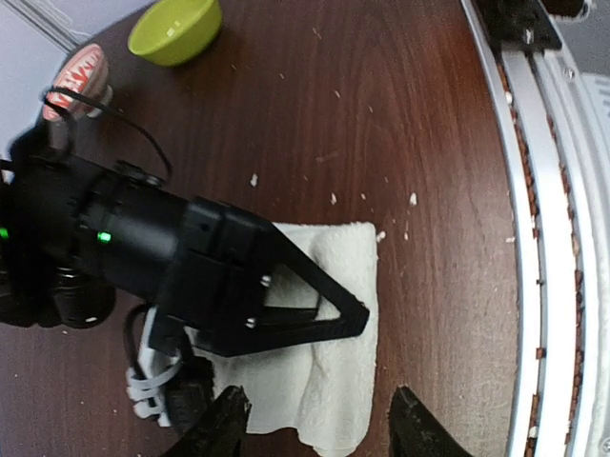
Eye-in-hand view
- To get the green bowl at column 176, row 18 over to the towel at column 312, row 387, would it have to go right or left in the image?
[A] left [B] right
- B
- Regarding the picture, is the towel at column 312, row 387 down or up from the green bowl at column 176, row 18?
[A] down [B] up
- A
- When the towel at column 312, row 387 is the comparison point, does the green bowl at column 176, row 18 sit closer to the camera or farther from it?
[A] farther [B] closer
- A
